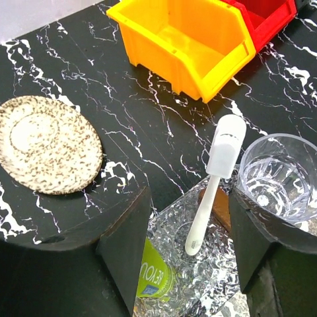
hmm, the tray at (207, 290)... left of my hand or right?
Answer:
Right.
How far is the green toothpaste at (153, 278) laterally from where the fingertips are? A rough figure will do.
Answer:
2 cm to the left.
